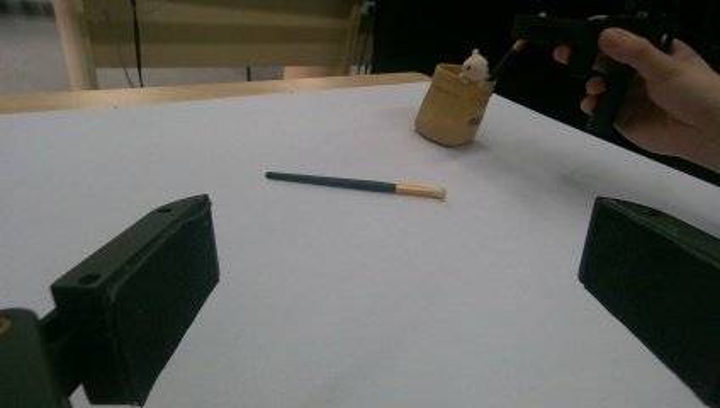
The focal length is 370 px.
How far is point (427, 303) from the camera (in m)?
0.225
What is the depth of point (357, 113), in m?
0.466
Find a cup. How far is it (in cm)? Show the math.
Pixel: (452, 107)
Edges: (438, 144), (463, 82)
Size in the image = √((463 − 438)² + (144 − 82)²) = 67 px
Physical size ≈ 7.1 cm
Depth = focal length × physical size ÷ size in the image = 370 × 7.1 ÷ 67 = 39.2 cm
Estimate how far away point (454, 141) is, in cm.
42.5
